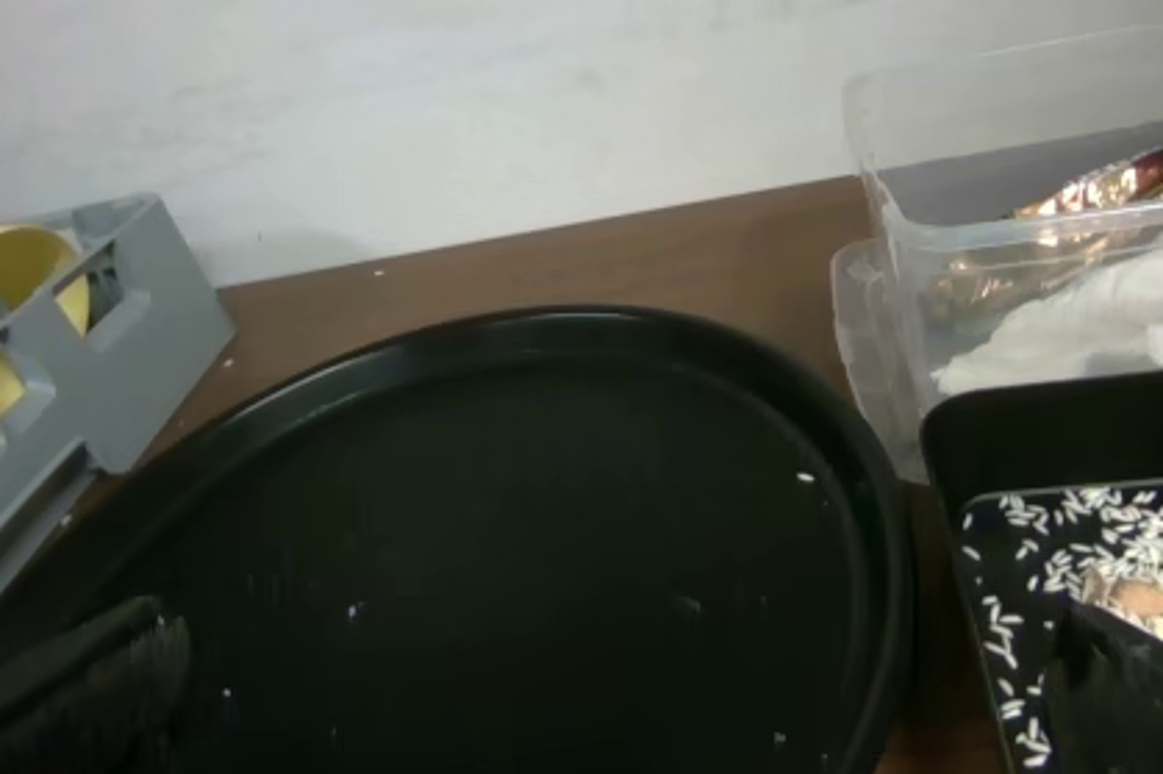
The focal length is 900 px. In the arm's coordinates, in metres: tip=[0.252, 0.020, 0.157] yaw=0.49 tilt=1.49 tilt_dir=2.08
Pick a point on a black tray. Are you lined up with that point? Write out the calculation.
Black tray: pixel (634, 722)
Where the gripper would land if lowered straight down: below the picture
Gap right in the picture: about -0.032 m
Gap up in the picture: about 0.114 m
Picture right, in the arm's axes = (cos(yaw), sin(yaw)) = (cos(0.49), sin(0.49)) = (0.882, 0.471)
Picture up, in the arm's axes = (-sin(yaw), cos(yaw)) = (-0.471, 0.882)
Move = gap right * picture right + gap up * picture up = -0.032 * (0.882, 0.471) + 0.114 * (-0.471, 0.882) = (-0.082, 0.085) m
New position = tip + move = (0.252, 0.020) + (-0.082, 0.085) = (0.170, 0.105) m
Length of the move = sqrt((-0.082)^2 + 0.085^2) = 0.118 m
Lined up (within 0.02 m)? 0.118 >= 0.02, so no
